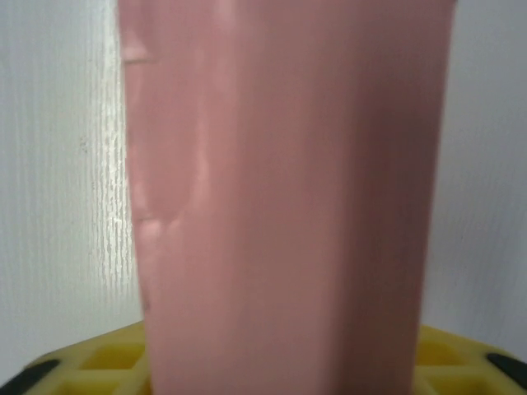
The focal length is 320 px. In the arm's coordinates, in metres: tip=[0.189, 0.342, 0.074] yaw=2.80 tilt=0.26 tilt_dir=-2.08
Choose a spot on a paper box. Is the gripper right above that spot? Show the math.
Paper box: pixel (288, 206)
Spot straight below the gripper: (262, 248)
Offset right in the picture ≈ 0.002 m
Offset up in the picture ≈ 0.043 m
Picture right, in the arm's axes = (cos(yaw), sin(yaw)) = (cos(2.80), sin(2.80)) = (-0.942, 0.335)
Picture up, in the arm's axes = (-sin(yaw), cos(yaw)) = (-0.335, -0.942)
Move = offset right × picture right + offset up × picture up = 0.002 × (-0.942, 0.335) + 0.043 × (-0.335, -0.942) = (-0.016, -0.040) m
New position = tip + move = (0.189, 0.342) + (-0.016, -0.040) = (0.173, 0.302) m
Length of the move = √((-0.016)² + (-0.040)²) = 0.043 m
Lined up (within 0.02 m)? 0.043 ≥ 0.02, so no
